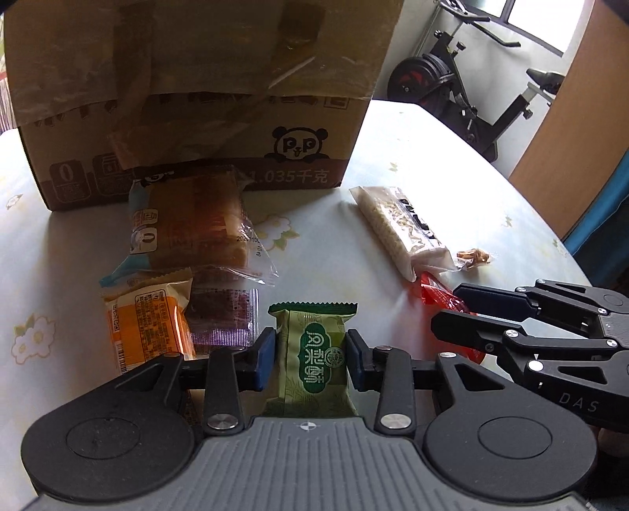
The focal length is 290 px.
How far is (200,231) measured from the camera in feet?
0.513

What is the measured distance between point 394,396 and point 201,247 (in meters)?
0.125

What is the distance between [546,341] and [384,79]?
2.004 m

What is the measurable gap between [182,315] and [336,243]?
0.440 ft

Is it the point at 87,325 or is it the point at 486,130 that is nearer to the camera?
the point at 87,325

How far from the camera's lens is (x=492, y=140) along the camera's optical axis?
113.4cm

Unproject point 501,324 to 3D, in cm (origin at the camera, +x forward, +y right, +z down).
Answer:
(12.6, 9.8, 2.9)

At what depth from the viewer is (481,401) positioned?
0.200 feet

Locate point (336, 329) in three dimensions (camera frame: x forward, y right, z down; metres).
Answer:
(0.136, 0.012, 0.029)

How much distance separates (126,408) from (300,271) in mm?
159

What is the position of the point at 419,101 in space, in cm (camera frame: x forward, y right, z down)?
(140.1, 62.2, -94.0)

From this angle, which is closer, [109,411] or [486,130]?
[109,411]

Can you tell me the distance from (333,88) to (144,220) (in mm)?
158

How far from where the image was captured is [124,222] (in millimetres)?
201

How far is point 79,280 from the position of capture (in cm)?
16.2

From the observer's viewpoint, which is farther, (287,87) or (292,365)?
(287,87)

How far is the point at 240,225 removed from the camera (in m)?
0.171

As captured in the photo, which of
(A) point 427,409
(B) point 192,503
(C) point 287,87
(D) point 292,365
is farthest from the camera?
(C) point 287,87

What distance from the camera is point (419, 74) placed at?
4.282 ft

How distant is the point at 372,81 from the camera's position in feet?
0.629

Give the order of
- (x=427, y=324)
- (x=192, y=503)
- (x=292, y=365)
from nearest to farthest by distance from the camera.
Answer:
(x=192, y=503), (x=292, y=365), (x=427, y=324)

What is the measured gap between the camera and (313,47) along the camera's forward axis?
0.158 m

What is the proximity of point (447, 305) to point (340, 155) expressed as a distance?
0.157m
